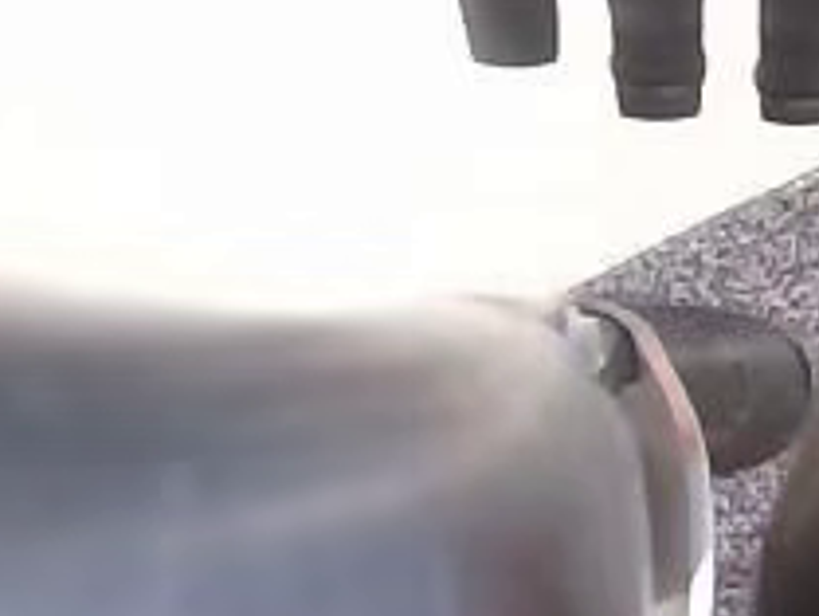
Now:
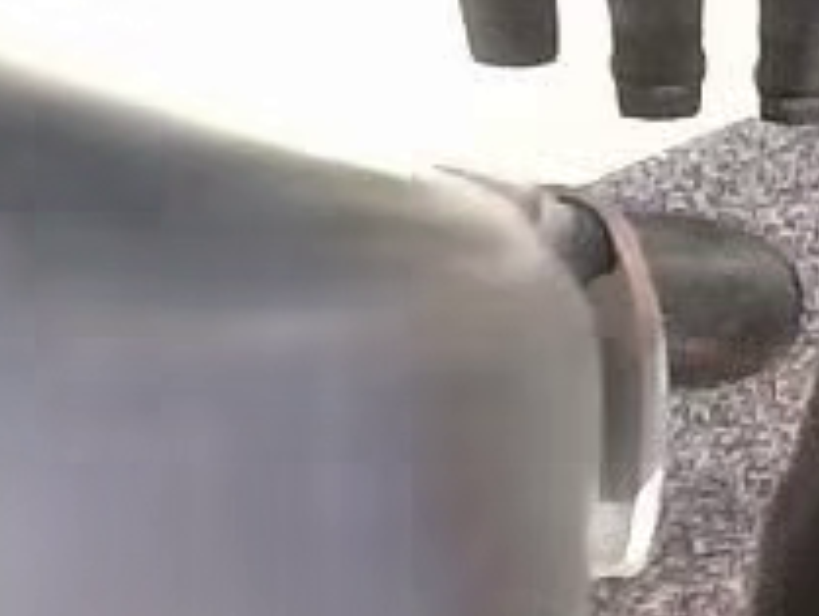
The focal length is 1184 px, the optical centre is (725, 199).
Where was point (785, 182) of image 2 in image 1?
[787, 264]
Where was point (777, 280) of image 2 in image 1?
[784, 365]
